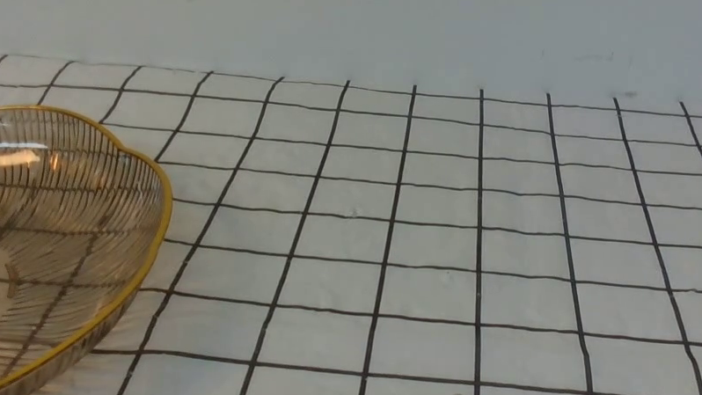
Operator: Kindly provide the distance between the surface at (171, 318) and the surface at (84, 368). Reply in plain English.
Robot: Around 4.9 cm, point to point.
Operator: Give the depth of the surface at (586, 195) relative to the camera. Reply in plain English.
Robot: Its depth is about 51.5 cm.
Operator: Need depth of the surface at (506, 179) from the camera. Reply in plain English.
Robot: 52.9 cm or so.
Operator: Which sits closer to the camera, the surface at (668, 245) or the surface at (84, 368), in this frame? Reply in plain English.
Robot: The surface at (84, 368) is nearer the lens.
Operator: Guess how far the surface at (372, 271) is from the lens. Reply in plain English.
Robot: I'd estimate 44.6 cm.
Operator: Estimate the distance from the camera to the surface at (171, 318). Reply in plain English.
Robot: I'd estimate 41.1 cm.
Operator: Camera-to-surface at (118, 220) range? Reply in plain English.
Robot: About 44.2 cm from the camera.
